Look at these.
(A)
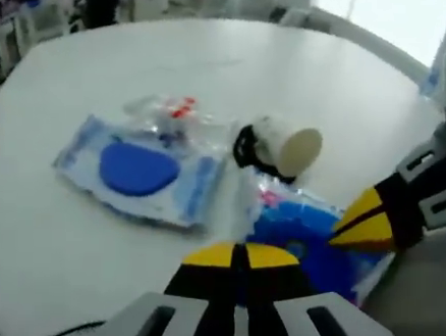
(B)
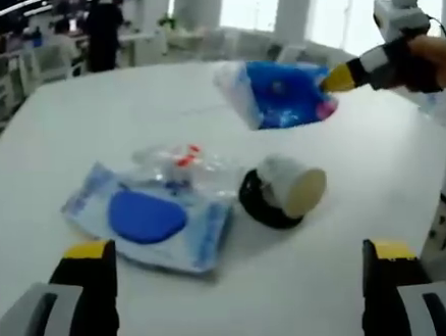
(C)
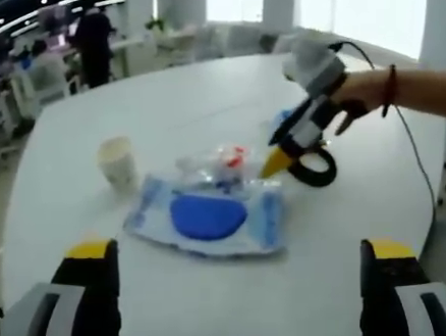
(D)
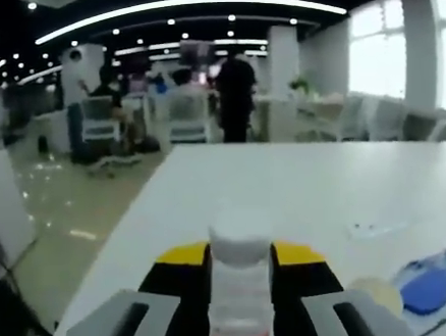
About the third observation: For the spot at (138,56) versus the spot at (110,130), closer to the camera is the spot at (110,130).
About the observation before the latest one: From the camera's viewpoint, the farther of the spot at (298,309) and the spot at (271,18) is the spot at (271,18).
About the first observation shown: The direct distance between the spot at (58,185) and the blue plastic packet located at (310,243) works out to 0.289m.
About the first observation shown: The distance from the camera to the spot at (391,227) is 0.097m.
